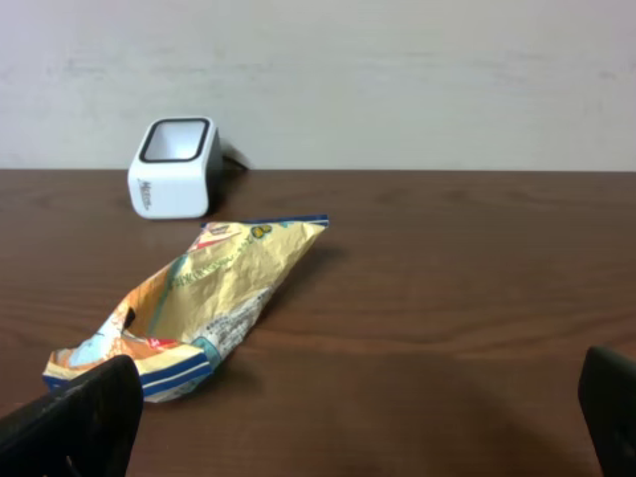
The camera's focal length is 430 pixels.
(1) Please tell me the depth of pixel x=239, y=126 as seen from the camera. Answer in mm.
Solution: 606 mm
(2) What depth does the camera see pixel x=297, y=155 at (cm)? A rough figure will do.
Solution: 62 cm
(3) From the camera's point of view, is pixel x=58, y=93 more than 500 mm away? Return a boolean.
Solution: True
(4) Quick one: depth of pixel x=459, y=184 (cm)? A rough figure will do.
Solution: 54 cm
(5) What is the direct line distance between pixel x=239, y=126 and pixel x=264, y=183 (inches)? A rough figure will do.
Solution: 4 in
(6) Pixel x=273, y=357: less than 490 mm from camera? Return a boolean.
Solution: True
